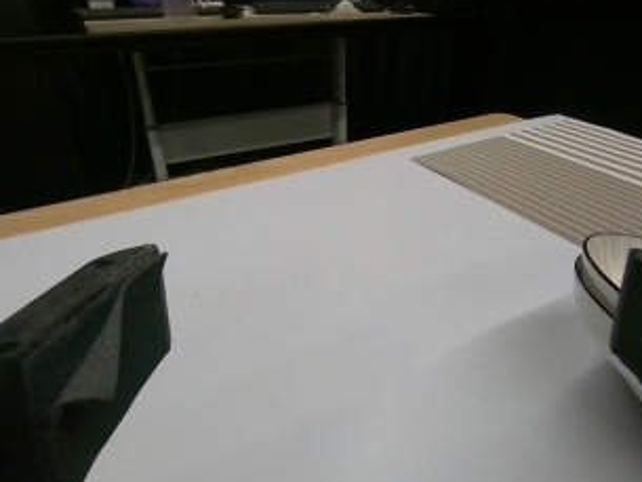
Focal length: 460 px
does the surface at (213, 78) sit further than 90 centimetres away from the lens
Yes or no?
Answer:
Yes
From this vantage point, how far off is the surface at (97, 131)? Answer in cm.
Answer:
It's 158.8 centimetres away.
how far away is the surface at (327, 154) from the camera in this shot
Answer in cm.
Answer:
It's 55.0 centimetres away.
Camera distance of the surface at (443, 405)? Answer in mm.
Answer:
About 228 millimetres.
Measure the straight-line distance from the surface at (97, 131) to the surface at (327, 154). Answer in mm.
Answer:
Approximately 1316 millimetres.
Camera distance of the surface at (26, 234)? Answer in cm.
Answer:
I'd say 38.9 centimetres.
